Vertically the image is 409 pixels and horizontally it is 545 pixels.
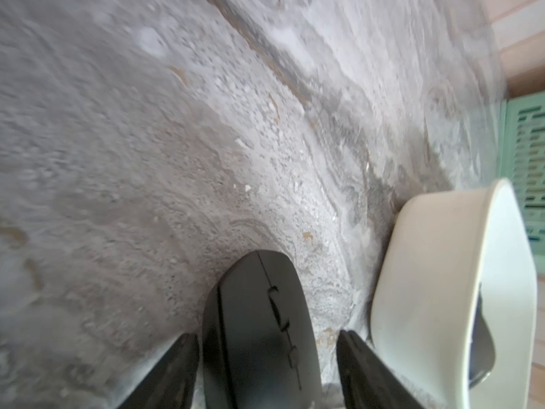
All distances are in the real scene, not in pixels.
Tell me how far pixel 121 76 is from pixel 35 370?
0.099 meters

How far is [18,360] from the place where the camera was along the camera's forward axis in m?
0.071

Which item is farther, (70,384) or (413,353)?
(413,353)

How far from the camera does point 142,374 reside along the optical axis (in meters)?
0.091

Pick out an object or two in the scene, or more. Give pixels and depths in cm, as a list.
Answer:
- storage box [427, 265]: 15.8 cm
- table [121, 175]: 8.7 cm
- black mouse [258, 301]: 9.9 cm

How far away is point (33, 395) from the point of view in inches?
2.86

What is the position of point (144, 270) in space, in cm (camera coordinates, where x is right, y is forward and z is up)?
(-5.1, 9.2, -2.5)

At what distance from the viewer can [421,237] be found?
171 mm

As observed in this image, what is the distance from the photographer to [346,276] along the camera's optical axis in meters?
0.168

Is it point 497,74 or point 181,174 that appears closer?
point 181,174

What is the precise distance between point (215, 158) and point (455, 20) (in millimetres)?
354

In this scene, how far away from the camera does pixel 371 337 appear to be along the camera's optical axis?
186 millimetres

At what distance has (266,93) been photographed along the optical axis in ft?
0.414

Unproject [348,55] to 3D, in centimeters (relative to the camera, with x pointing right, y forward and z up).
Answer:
(5.3, 16.7, 9.8)

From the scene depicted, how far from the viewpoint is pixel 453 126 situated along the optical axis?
285 mm

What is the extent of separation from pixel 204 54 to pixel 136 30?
0.088 feet

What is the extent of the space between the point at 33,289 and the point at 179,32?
0.105 metres

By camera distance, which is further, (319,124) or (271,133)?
(319,124)
